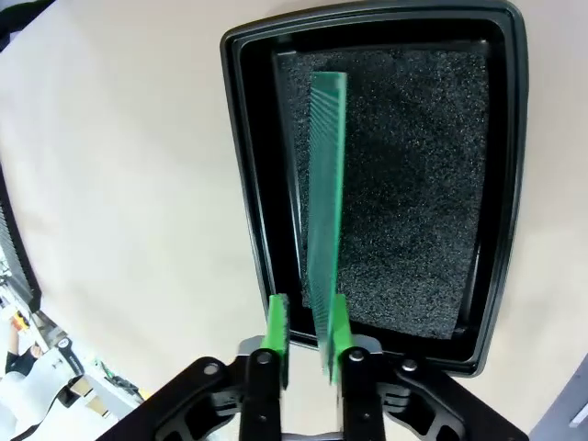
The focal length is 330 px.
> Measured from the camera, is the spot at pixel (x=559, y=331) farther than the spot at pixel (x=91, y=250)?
Nope.
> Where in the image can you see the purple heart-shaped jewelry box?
This photo doesn't show any purple heart-shaped jewelry box.
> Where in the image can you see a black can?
I don't see any black can in this image.
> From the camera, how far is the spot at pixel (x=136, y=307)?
357 mm.
